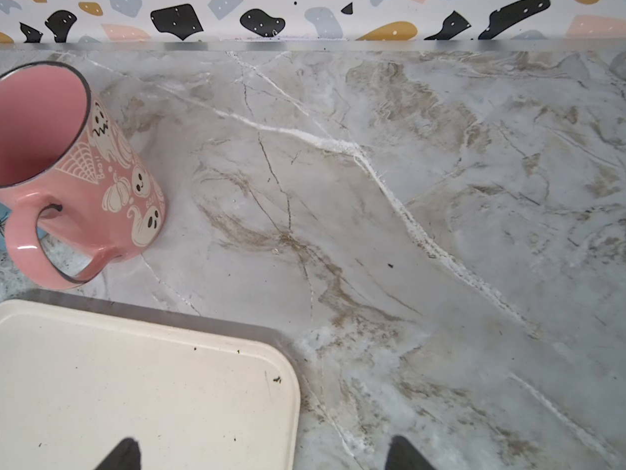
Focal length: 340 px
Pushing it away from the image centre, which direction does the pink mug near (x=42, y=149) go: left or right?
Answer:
left
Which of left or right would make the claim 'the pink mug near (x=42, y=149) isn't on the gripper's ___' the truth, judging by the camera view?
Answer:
right
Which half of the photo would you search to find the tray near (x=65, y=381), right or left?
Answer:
left
